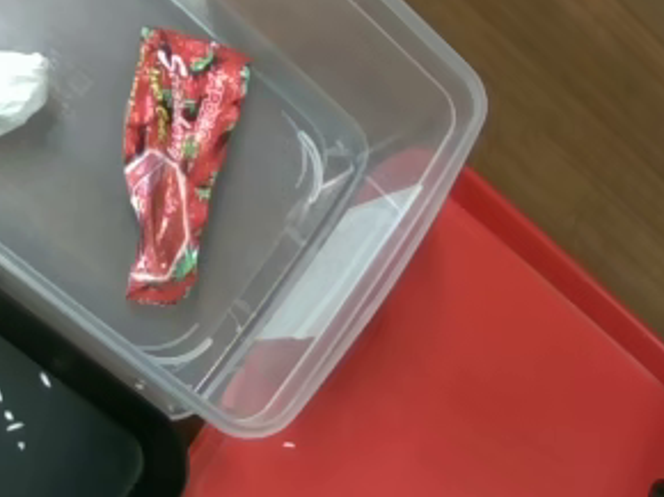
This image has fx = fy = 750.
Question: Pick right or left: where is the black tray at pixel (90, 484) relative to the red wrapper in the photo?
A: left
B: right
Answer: A

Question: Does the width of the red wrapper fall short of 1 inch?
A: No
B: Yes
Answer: A

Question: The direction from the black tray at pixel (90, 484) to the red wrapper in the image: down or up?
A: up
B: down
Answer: A

